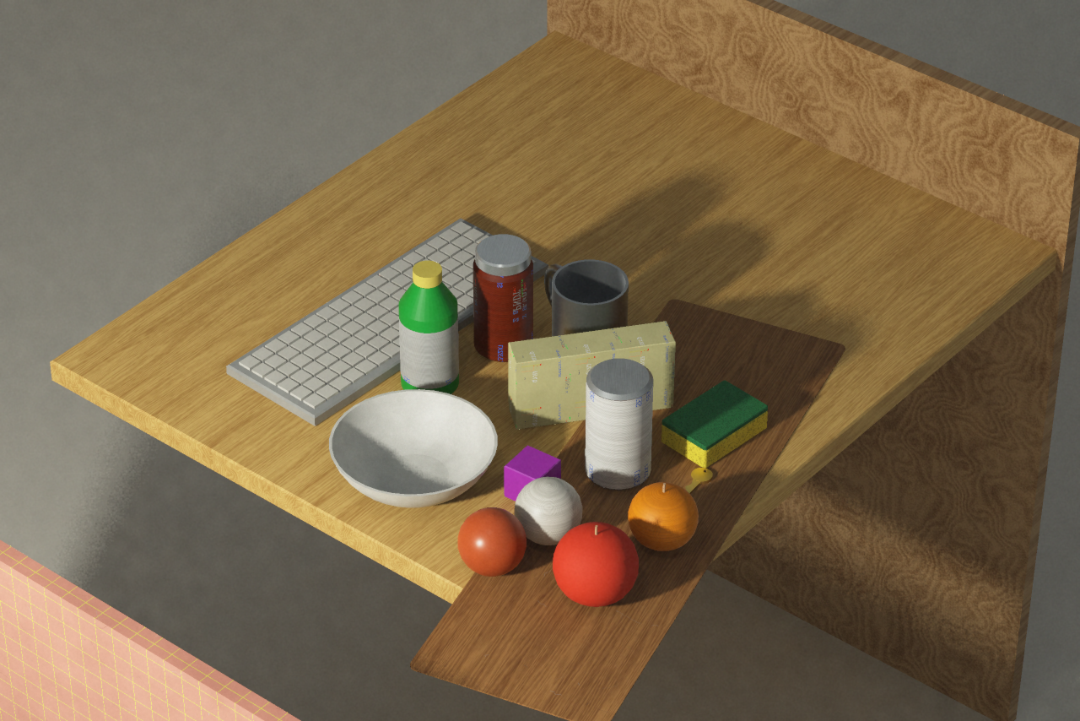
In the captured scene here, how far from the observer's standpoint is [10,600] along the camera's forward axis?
9.906 ft

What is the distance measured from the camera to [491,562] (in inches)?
124.11

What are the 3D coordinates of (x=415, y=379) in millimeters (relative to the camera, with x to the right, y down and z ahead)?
(-128, 20, 3397)

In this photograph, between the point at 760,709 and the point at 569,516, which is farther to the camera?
the point at 760,709

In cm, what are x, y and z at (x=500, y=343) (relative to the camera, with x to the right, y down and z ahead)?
(-4.1, -1.8, 343.7)

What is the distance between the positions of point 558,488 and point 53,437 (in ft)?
4.833

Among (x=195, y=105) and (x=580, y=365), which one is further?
(x=195, y=105)

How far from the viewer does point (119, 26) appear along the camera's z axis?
5329mm

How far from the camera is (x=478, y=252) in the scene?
339.7cm

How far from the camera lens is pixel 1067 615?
4.219 m

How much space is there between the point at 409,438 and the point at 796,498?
2.919 feet

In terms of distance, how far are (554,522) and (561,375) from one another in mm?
208

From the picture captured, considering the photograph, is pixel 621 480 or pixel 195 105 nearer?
pixel 621 480

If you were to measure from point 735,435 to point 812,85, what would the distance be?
0.574 meters

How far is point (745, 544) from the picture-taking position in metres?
4.212

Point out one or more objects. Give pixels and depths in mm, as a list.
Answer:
- bottle (429, 332): 3355 mm
- box (568, 365): 3332 mm

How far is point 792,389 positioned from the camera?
134.70 inches

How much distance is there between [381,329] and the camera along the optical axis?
11.404 feet
